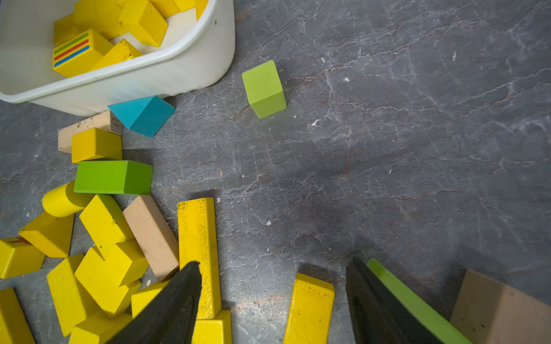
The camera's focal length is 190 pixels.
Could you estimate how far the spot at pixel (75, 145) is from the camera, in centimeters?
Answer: 19.8 cm
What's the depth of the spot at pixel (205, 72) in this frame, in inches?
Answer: 7.1 in
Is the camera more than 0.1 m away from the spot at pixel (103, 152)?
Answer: yep
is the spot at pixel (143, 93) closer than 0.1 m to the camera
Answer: nope
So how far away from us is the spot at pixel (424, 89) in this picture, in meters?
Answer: 0.165 m
